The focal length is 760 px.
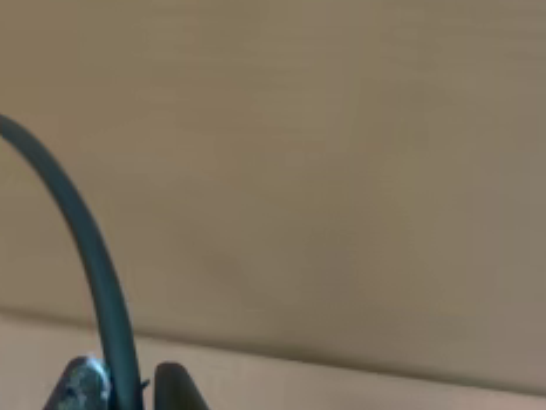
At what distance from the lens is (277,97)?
25.9 cm

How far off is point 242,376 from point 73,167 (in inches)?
6.63

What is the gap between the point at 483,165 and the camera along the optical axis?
28.1 cm

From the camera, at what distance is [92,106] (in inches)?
10.66

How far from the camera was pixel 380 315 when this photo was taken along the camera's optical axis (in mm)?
385

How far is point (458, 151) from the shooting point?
276 millimetres

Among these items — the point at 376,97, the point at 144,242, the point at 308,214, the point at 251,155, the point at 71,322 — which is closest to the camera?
the point at 376,97

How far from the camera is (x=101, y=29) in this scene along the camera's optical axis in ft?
0.782

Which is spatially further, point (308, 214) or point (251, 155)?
point (308, 214)

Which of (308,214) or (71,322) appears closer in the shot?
(308,214)

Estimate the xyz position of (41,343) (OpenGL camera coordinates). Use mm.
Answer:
(-131, -78, -425)

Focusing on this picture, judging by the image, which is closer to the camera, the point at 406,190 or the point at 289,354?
the point at 406,190

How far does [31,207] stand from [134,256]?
2.20 inches

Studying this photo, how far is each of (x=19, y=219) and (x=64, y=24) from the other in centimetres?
13.6

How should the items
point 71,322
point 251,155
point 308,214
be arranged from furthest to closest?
point 71,322 > point 308,214 > point 251,155

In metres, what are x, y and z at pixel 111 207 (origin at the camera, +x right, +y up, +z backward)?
(-0.071, -0.001, -0.327)

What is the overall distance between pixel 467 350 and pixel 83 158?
0.720 feet

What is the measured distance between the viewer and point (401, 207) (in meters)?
0.308

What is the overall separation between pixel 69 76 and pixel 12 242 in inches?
5.31

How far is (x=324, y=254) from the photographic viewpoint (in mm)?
343

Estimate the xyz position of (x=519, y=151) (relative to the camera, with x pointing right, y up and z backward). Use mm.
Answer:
(82, 19, -273)

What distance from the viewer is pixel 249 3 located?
0.226 metres

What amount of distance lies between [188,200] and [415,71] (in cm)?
11.6
